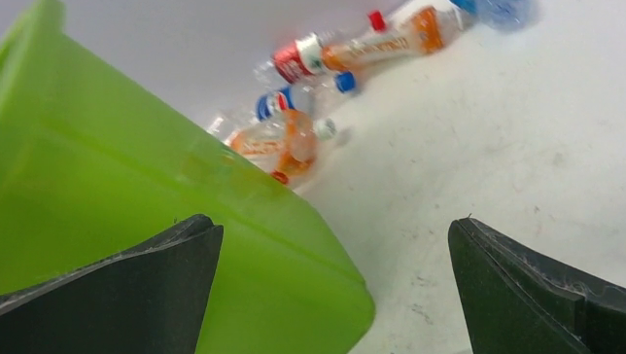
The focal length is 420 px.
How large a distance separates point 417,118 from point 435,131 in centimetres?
4.0

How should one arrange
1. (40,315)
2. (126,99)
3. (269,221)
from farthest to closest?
(269,221) > (126,99) > (40,315)

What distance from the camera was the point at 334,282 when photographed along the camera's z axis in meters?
0.412

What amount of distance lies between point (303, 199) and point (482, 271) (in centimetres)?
45.9

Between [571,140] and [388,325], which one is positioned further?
[388,325]

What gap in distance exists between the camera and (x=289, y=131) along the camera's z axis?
0.625m

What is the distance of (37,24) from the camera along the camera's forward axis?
286 mm

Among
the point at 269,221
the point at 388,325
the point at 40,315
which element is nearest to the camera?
the point at 40,315

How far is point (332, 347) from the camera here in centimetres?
43.5

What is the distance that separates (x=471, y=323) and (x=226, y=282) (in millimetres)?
227

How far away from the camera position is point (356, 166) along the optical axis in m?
0.571

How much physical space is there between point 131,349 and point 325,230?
1.428 feet

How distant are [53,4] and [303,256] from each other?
0.295m

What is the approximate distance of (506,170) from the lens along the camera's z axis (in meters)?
0.425

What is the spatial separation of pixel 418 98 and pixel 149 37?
0.425 meters

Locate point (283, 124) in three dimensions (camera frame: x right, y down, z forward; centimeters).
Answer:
(-4.3, -7.8, 64.2)

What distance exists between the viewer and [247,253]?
1.078ft

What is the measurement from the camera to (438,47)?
561 millimetres

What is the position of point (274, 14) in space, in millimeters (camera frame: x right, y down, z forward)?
(-59, -254, 659)

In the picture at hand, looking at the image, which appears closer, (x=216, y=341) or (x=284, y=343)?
(x=216, y=341)

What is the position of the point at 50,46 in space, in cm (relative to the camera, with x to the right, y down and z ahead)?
(-16.5, -8.2, 27.3)

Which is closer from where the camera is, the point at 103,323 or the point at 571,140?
the point at 103,323

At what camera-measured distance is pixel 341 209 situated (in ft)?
1.822
